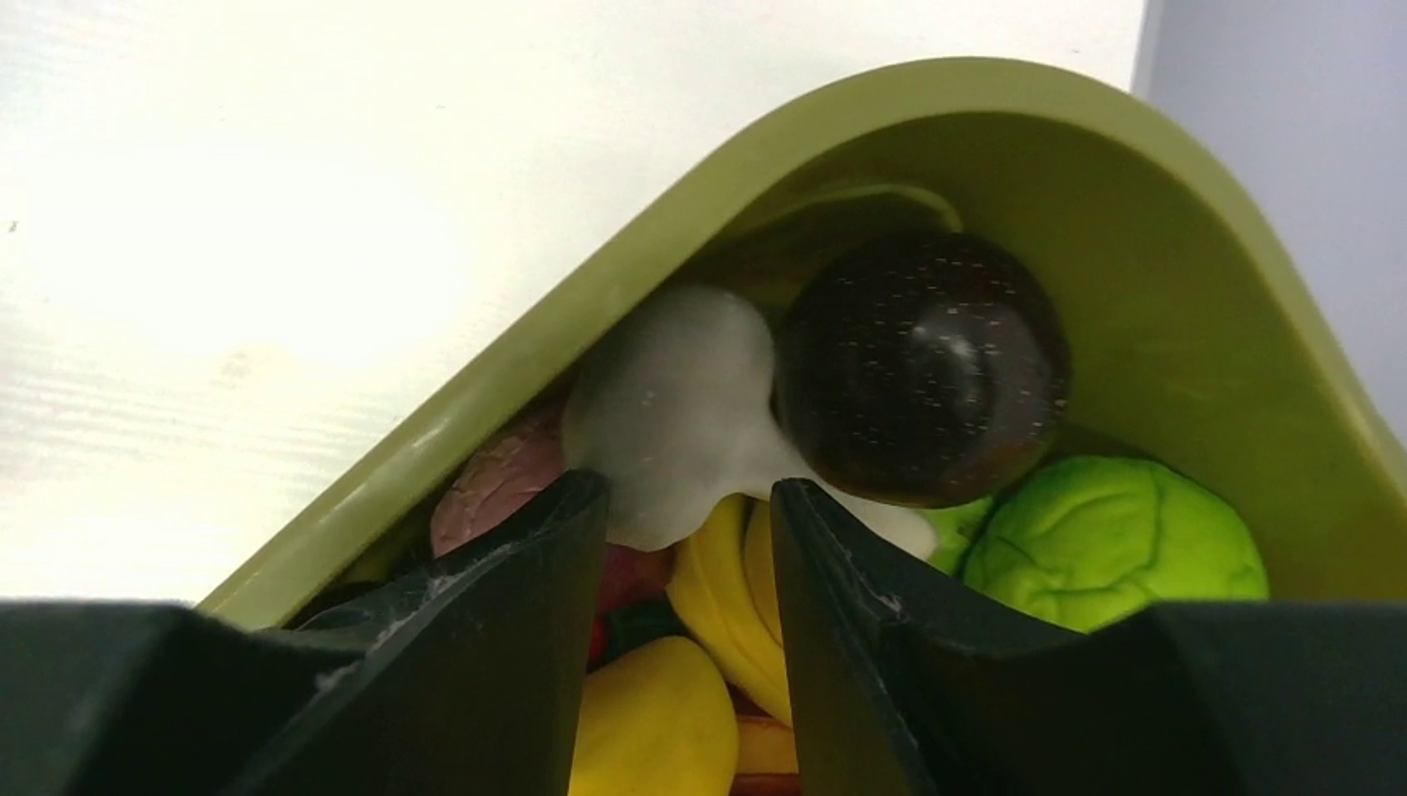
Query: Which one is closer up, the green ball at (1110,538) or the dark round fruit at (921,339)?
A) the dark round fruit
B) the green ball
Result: A) the dark round fruit
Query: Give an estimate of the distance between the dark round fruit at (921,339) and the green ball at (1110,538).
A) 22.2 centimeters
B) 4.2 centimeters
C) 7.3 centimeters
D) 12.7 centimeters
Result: C) 7.3 centimeters
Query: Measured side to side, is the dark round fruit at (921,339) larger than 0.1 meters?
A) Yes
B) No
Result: B) No
